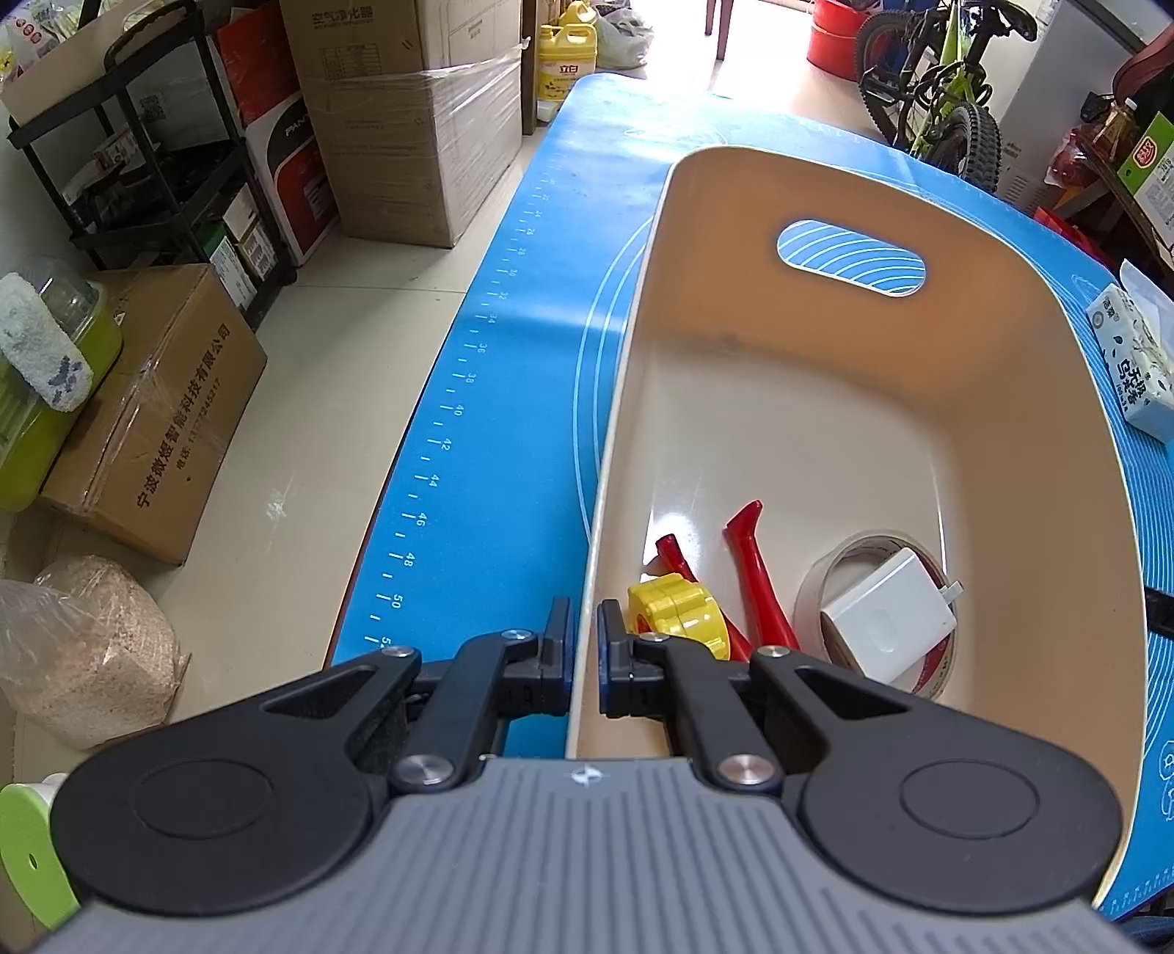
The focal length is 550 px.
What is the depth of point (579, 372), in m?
0.277
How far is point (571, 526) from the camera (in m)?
0.242
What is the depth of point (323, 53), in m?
0.561
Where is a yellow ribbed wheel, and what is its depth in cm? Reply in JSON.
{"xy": [678, 613], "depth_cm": 18.5}
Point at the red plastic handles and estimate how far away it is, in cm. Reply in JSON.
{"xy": [756, 579], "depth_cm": 23.0}
